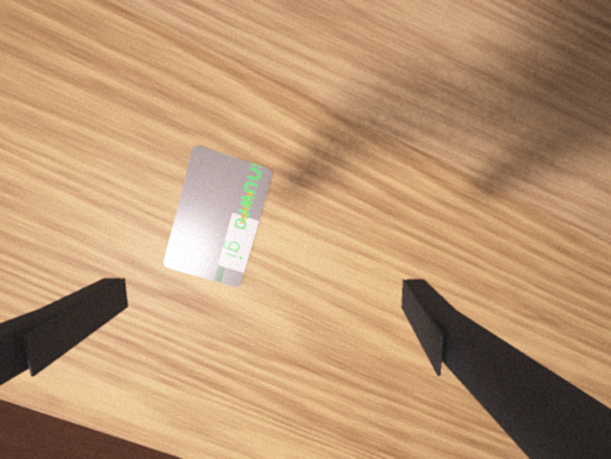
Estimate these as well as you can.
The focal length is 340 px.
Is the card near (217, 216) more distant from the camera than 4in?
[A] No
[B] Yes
B
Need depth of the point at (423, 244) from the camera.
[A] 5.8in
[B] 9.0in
B
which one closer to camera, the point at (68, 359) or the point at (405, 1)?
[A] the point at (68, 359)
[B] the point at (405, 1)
B
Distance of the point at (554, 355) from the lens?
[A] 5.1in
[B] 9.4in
B
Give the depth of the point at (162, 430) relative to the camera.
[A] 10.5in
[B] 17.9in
A
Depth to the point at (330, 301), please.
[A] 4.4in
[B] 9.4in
B
